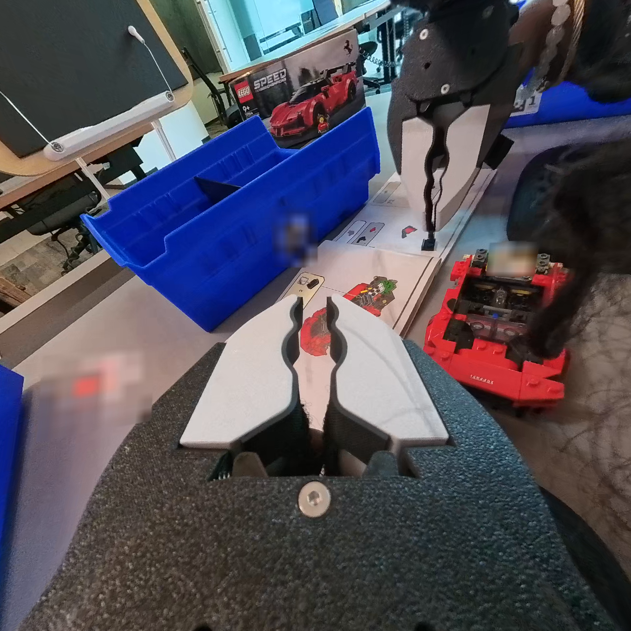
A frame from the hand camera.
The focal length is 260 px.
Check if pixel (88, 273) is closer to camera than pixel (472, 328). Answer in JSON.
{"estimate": false}
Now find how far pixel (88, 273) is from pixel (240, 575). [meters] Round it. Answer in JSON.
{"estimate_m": 0.58}
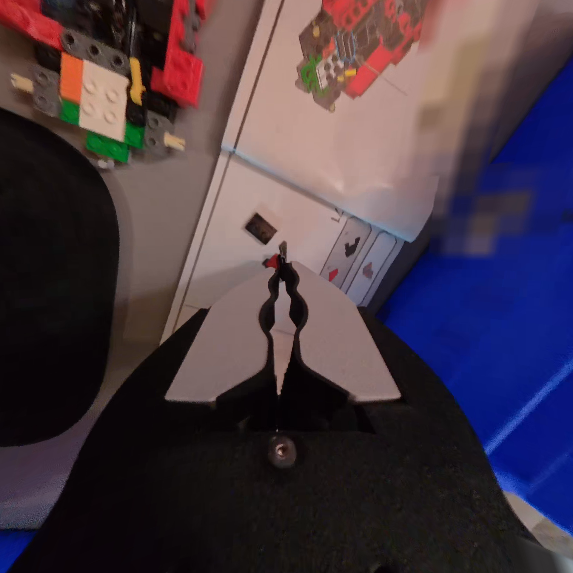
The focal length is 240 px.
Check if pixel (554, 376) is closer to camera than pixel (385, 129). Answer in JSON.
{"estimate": true}
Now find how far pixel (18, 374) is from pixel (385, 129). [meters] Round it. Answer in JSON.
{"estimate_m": 0.24}
